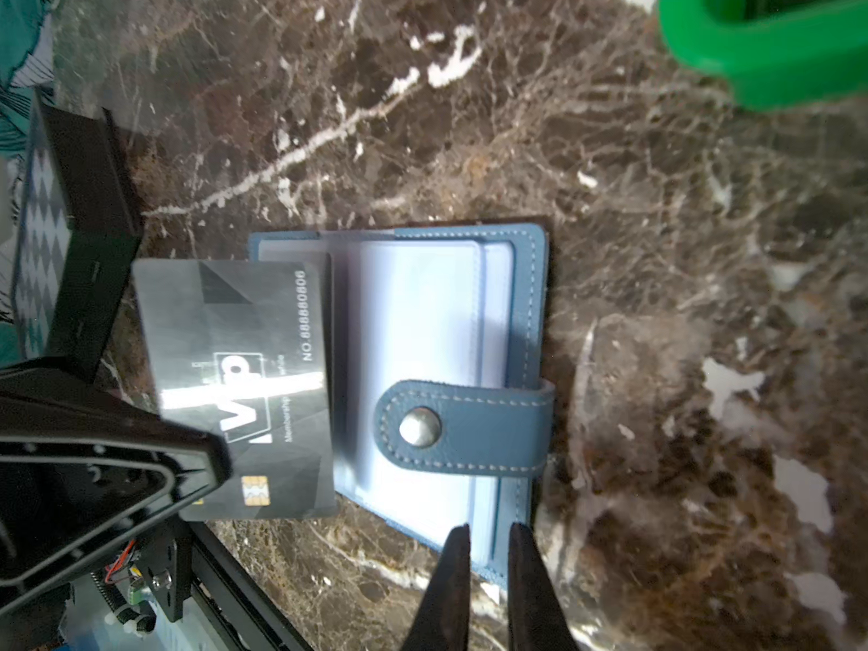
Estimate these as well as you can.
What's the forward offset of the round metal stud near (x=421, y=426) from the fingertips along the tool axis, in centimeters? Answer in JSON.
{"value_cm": 0.8}
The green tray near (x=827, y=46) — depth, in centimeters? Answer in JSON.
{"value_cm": 4.3}
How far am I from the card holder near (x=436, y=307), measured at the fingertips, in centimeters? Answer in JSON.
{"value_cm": 6.5}
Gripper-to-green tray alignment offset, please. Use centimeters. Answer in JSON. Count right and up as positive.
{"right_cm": 4.1, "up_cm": 9.6}
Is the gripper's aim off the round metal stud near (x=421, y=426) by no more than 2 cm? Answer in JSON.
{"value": false}
